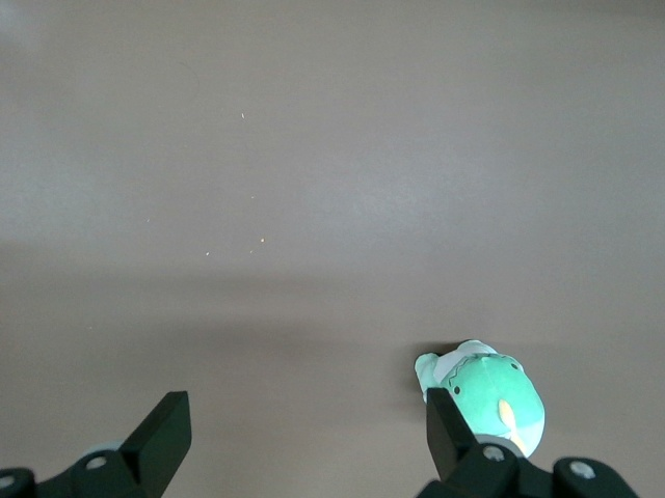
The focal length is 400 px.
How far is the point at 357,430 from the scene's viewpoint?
0.592 m

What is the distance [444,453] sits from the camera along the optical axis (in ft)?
0.419

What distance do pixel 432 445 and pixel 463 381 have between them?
314 mm

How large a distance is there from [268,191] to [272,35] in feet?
0.717

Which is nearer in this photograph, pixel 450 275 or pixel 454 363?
pixel 454 363

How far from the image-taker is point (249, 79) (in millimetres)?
567

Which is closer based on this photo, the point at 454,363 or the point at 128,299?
the point at 454,363

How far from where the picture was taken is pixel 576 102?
1.839 ft

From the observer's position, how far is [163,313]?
1.927 feet

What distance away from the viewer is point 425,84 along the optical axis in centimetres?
56.3

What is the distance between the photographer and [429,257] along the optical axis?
0.576 metres

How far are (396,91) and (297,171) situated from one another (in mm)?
179

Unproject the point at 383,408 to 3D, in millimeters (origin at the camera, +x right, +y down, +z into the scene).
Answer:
(72, 232, 589)

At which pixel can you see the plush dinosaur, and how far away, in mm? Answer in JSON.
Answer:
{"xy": [486, 392], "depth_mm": 406}

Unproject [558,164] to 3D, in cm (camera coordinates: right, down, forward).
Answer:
(31.7, -12.2, 56.5)

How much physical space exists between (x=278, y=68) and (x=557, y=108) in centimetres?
39.6

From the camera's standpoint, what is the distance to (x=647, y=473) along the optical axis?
23.02 inches

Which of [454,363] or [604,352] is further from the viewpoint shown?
[604,352]
